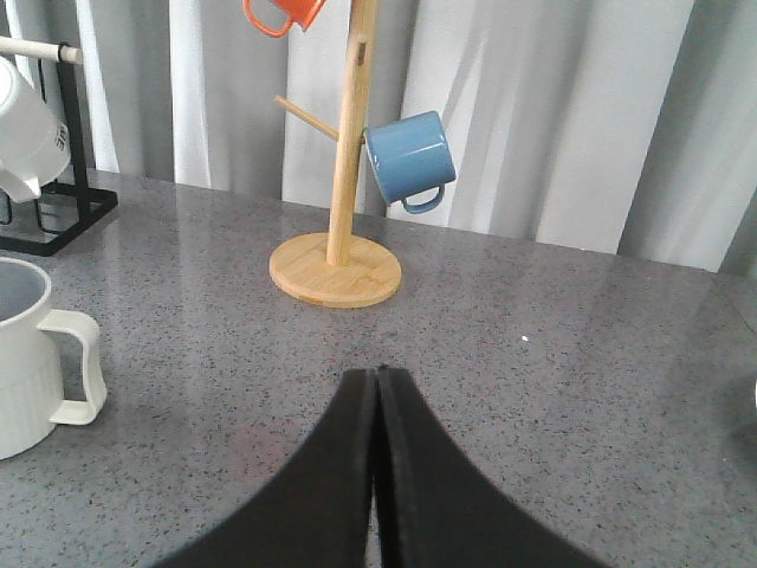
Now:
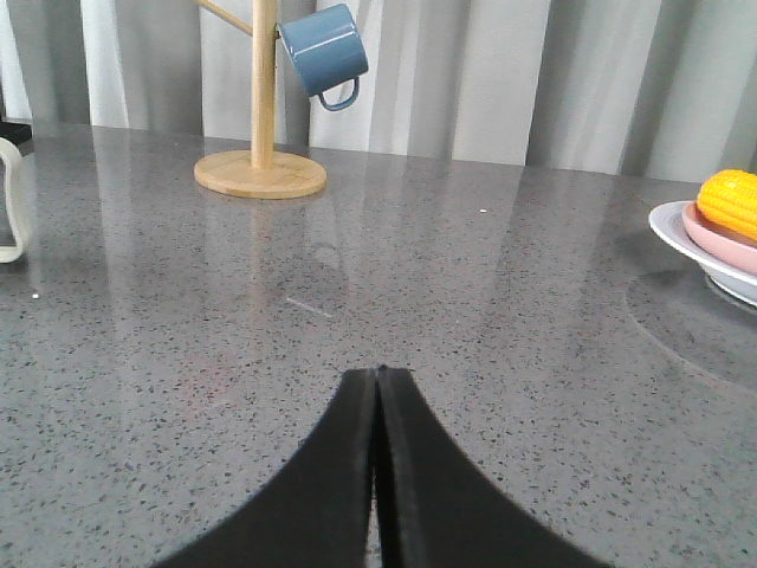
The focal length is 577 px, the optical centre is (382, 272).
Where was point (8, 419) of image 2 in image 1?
out of view
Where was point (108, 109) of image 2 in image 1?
[191, 169]
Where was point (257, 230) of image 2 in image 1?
[326, 362]
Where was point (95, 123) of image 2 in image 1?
[178, 182]
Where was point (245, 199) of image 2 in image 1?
[317, 308]
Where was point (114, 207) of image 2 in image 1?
[188, 320]
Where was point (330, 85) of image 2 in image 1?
[414, 193]
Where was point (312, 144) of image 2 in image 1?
[390, 216]
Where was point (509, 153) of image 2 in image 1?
[600, 239]
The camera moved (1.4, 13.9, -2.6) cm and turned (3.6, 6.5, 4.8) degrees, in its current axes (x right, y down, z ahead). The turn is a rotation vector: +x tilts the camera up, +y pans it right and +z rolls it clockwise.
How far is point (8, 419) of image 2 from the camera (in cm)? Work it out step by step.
Same point in image 1: out of view, so can't triangulate
Depth ≈ 25.6 cm
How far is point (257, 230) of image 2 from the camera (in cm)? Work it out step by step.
Same point in image 1: (326, 362)
Lens distortion: small
With the camera's turn undone = (326, 362) rotated by (-3.6, -6.5, -4.8) degrees = (267, 409)
Shift in y = 409 − 230 = 179 px
Pixels from centre = 409 − 272 = 137 px
Depth = (focal length × move down − pixels from centre × move ahead) / shift = (577 × 13.9 − 137 × (-2.6)) / 179 = (8020.3 − (-356.2)) / 179 = 8376.5 / 179 = 46.8 cm
